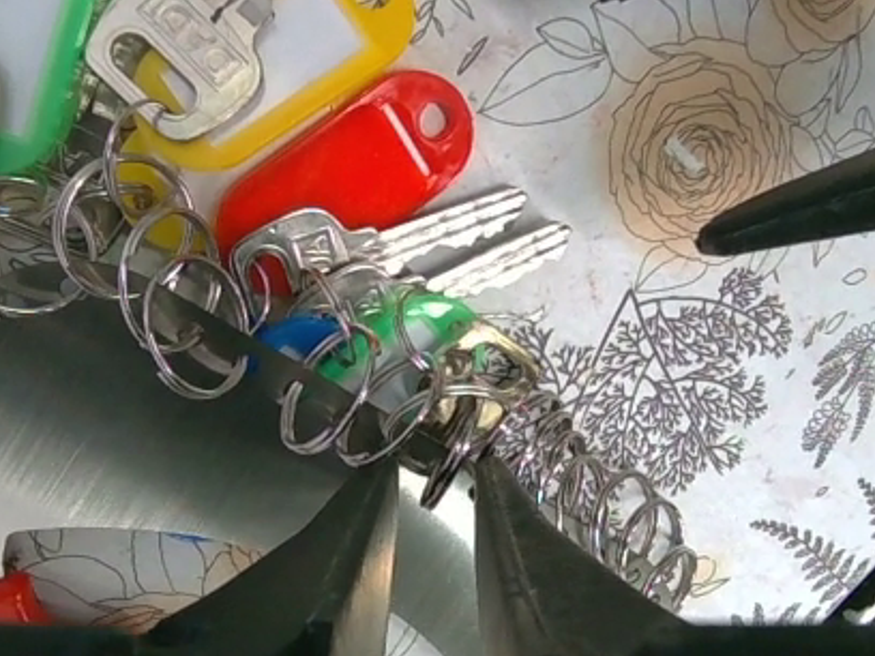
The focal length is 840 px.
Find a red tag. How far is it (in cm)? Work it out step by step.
Pixel: (372, 164)
Edges: (313, 132), (381, 228)
Size in pixels = sqrt((381 - 313)^2 + (228 - 132)^2) = 118 px
Real size: about 2.0 cm
Depth = focal length * real size / size in pixels = 840 * 2.0 / 118 = 14.2 cm
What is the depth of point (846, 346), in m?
0.179
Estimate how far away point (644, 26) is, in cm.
14.9
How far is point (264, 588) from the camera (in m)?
0.086
